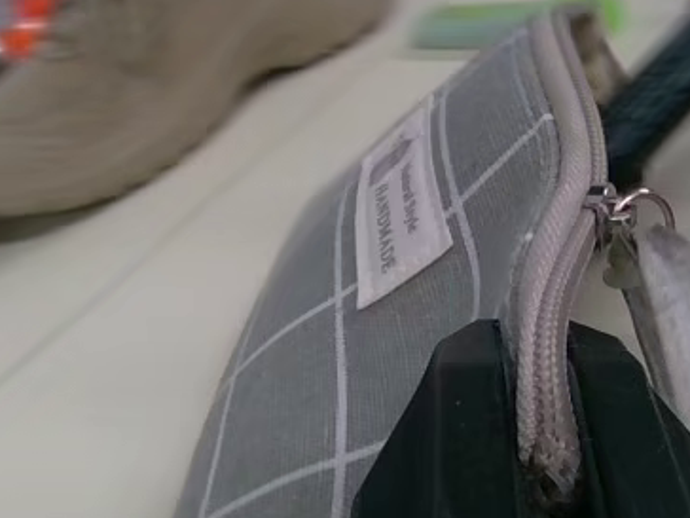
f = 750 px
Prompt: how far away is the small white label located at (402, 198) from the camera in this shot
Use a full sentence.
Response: Seen from the camera, the small white label located at (402, 198) lies at a depth of 157 mm.

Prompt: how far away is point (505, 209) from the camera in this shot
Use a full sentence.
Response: Seen from the camera, point (505, 209) lies at a depth of 123 mm.

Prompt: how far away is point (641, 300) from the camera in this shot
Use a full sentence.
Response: Seen from the camera, point (641, 300) lies at a depth of 98 mm.

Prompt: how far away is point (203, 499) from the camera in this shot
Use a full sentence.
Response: Seen from the camera, point (203, 499) lies at a depth of 148 mm.

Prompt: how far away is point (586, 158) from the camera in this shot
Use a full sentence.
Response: Seen from the camera, point (586, 158) lies at a depth of 110 mm.

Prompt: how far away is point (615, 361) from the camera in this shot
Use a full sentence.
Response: Seen from the camera, point (615, 361) lies at a depth of 73 mm.

